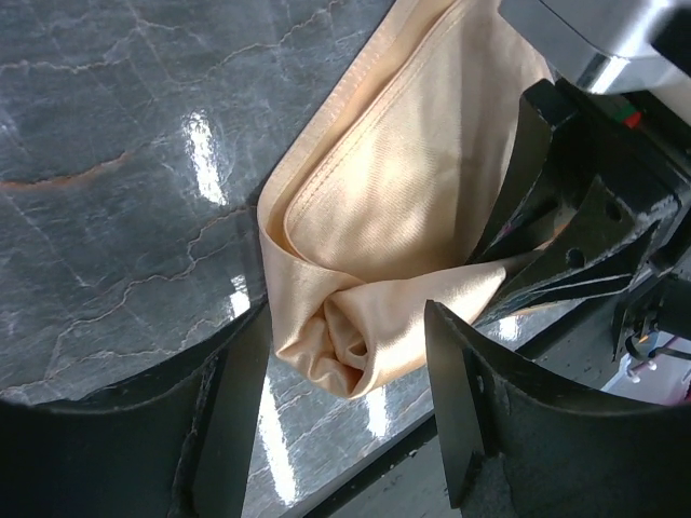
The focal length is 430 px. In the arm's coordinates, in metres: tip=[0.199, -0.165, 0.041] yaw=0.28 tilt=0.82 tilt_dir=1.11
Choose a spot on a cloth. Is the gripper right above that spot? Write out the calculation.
Cloth: pixel (375, 205)
Where the gripper would land: (309, 291)
Gap right in the picture ≈ 0.041 m
Gap up in the picture ≈ 0.029 m
Picture right, in the arm's axes = (cos(yaw), sin(yaw)) = (cos(0.28), sin(0.28)) = (0.961, 0.276)
Picture up, in the arm's axes = (-sin(yaw), cos(yaw)) = (-0.276, 0.961)
Move = gap right × picture right + gap up × picture up = 0.041 × (0.961, 0.276) + 0.029 × (-0.276, 0.961) = (0.031, 0.039) m
Target = tip + move = (0.199, -0.165) + (0.031, 0.039) = (0.230, -0.126) m
Length of the move = √(0.031² + 0.039²) = 0.050 m
Lined up (within 0.02 m)? 0.050 ≥ 0.02, so no
